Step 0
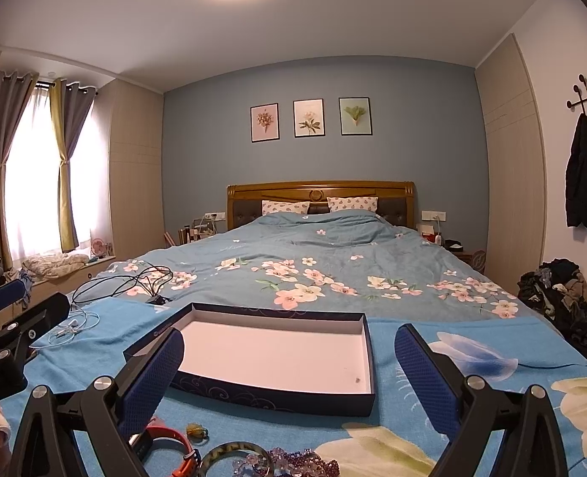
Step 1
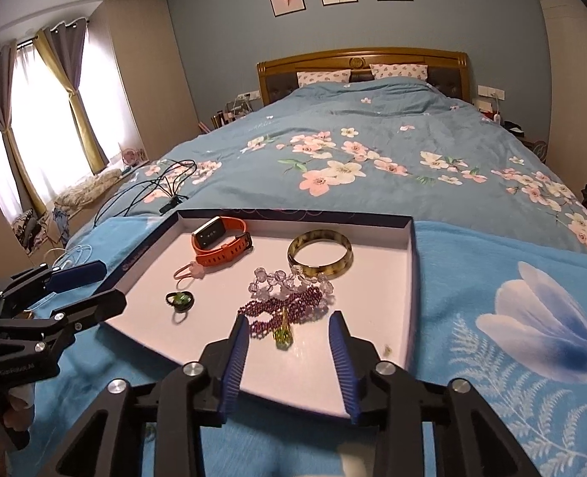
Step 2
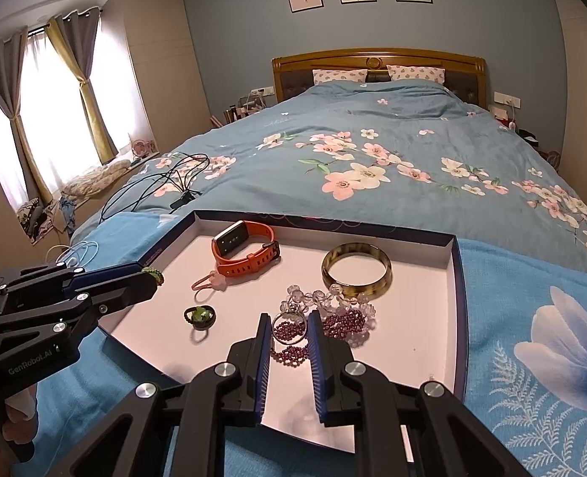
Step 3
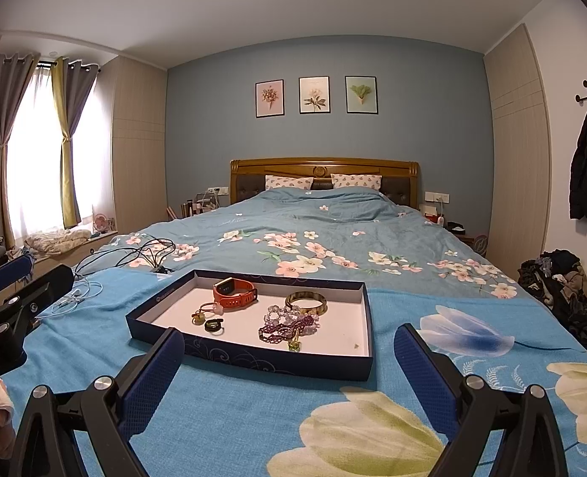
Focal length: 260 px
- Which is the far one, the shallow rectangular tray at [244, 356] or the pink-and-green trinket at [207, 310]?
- the pink-and-green trinket
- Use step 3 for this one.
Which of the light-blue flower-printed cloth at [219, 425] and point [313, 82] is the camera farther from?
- point [313, 82]
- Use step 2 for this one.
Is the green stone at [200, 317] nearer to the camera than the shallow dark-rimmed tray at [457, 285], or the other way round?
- the shallow dark-rimmed tray
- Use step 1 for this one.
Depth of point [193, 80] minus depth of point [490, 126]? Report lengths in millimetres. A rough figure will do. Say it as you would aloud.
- one thousand four hundred seventy-three millimetres
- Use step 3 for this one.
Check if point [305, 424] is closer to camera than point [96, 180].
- yes
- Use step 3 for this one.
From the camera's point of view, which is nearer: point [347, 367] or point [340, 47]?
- point [347, 367]
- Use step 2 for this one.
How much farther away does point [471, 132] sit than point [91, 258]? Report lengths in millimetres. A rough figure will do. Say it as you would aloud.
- five hundred thirty-one millimetres
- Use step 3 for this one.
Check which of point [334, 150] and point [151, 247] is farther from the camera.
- point [334, 150]
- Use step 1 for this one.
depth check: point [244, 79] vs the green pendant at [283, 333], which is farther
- point [244, 79]
